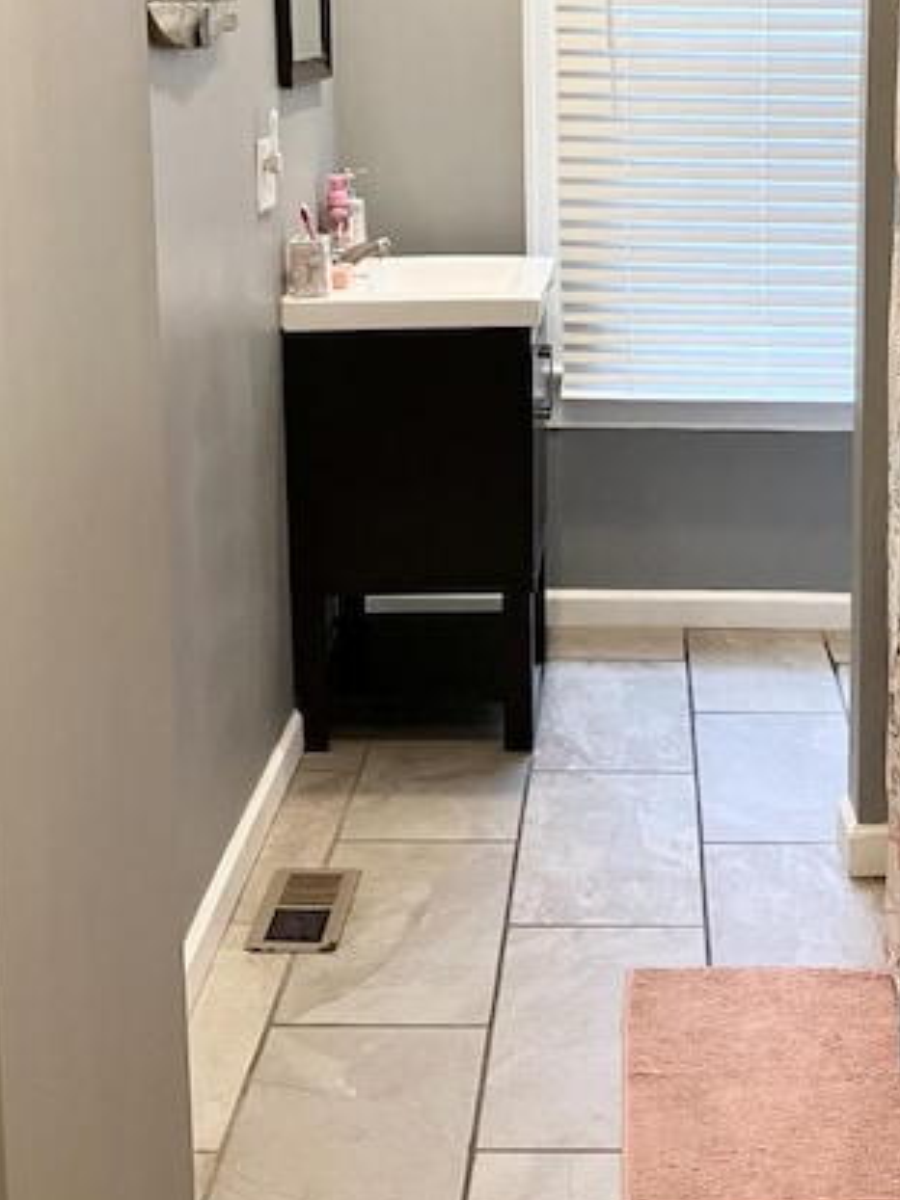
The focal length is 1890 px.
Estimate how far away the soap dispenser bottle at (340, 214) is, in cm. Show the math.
Endpoints: (344, 171), (336, 246)
Physical span ≈ 16.3 cm
Span in pixels = √((344 − 336)² + (246 − 171)²) = 75 px
Distance = focal length × physical span / span in pixels = 1890 × 16.3 / 75 = 410.8 cm
